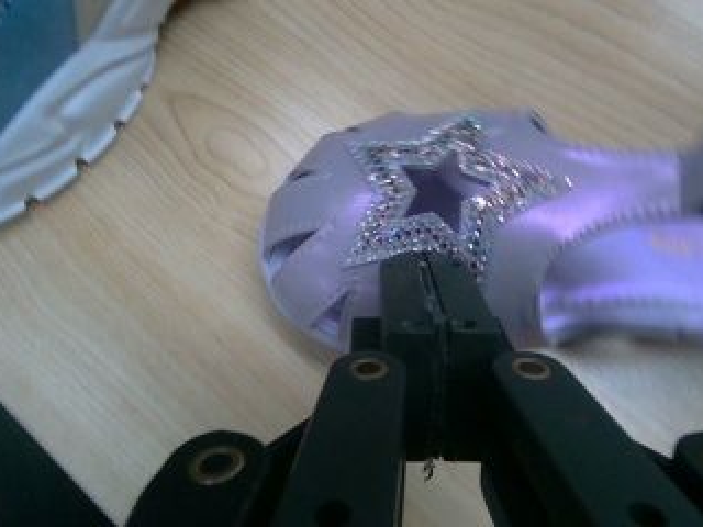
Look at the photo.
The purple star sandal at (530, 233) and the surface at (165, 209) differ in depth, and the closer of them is the purple star sandal at (530, 233).
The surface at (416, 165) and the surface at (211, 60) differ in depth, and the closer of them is the surface at (416, 165).
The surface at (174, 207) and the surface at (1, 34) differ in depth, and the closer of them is the surface at (1, 34).
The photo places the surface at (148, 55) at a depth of 6.5in.
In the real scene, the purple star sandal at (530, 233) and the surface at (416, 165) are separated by 1.3in, point to point.
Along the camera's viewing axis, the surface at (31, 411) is 5.8in out.
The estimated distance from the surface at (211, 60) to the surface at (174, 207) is 2.2in.
